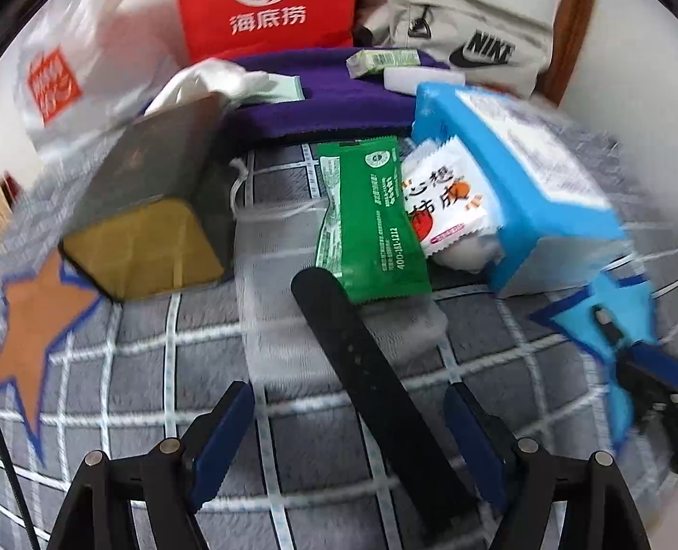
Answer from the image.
The actual distance between the spot at pixel x=578, y=379 and the green sachet at x=373, y=220 is close to 14.1 centimetres.
The actual distance between the spot at pixel x=466, y=155 and the spot at pixel x=206, y=465 is close to 17.2 centimetres.
The actual distance between the spot at pixel x=408, y=520 and the spot at pixel x=367, y=355 is close to 7.2 centimetres.
The actual distance between the spot at pixel x=216, y=273 and the spot at pixel x=498, y=489 is close to 14.3 centimetres.
In the comparison between the green sachet at x=373, y=220 and the spot at pixel x=408, y=520, the closer to the camera is the spot at pixel x=408, y=520.
By my estimate, the spot at pixel x=216, y=273 is 13.5 centimetres from the camera.
The difference in camera distance, the spot at pixel x=367, y=355 minus the spot at pixel x=206, y=465, is 5.0 centimetres.
